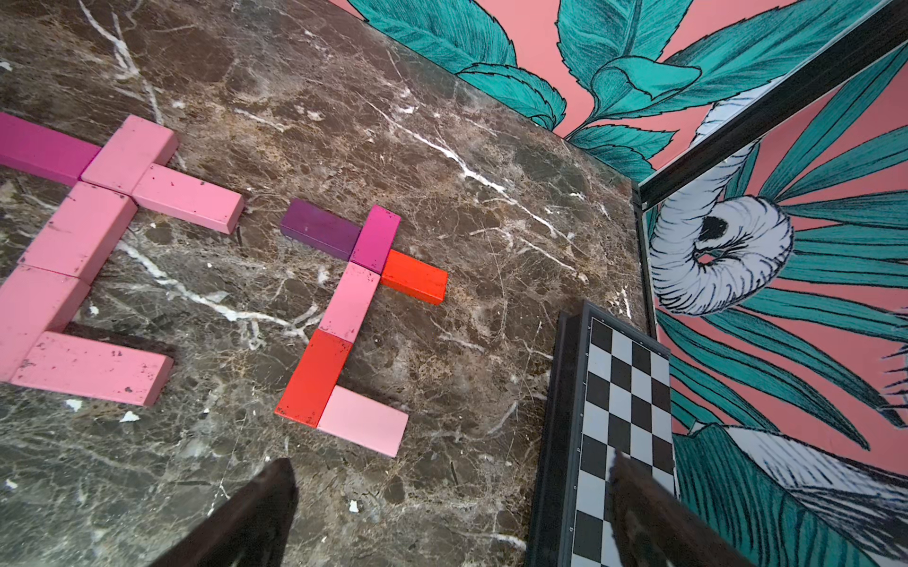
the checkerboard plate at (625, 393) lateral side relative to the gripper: right
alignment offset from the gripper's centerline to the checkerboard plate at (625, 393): right: 7 in and down: 6 in
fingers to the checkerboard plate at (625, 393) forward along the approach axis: 7 in
